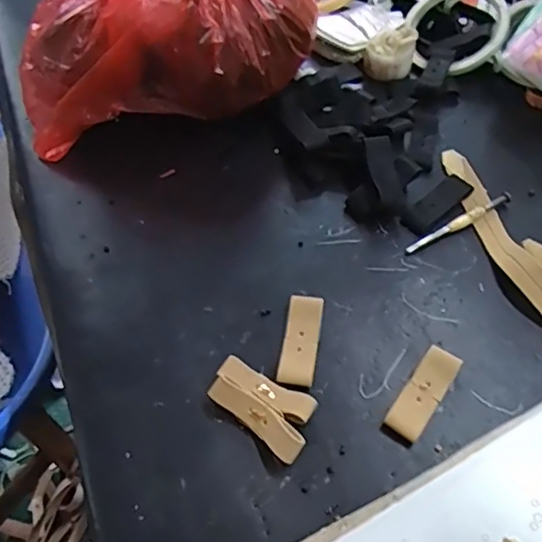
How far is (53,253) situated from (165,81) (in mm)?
162

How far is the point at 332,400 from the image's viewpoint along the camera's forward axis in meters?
0.350

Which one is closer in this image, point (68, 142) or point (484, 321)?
point (484, 321)

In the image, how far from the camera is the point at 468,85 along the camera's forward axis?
1.709 ft

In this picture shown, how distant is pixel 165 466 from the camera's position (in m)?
0.324

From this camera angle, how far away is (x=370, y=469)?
330 mm

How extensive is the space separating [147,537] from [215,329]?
126 millimetres

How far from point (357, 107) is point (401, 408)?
0.822 feet

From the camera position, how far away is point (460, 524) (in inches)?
10.50

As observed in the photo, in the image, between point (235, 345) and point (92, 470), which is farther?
point (235, 345)

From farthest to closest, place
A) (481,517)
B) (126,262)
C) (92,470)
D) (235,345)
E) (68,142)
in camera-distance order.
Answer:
(68,142) → (126,262) → (235,345) → (92,470) → (481,517)

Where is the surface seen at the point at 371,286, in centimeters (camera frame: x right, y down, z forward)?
(6.8, 1.0, 39.8)

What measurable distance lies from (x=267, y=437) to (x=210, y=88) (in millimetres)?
258

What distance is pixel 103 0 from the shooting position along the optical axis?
40.9 cm

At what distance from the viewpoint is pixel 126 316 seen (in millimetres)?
379

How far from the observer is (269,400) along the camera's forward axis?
34.2 centimetres

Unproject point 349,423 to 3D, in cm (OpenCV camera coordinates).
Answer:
(4.6, 8.9, 34.4)

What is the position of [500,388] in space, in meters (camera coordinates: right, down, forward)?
(0.138, 0.071, 0.354)

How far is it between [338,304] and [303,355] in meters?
0.047

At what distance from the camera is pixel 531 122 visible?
19.78 inches

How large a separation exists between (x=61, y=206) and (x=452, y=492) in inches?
12.79

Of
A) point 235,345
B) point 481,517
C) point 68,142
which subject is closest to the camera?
point 481,517

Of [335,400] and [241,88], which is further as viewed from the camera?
[241,88]
